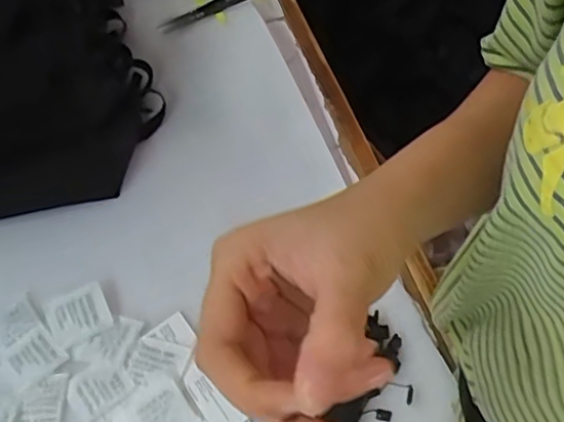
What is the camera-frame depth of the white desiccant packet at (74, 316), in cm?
44.8
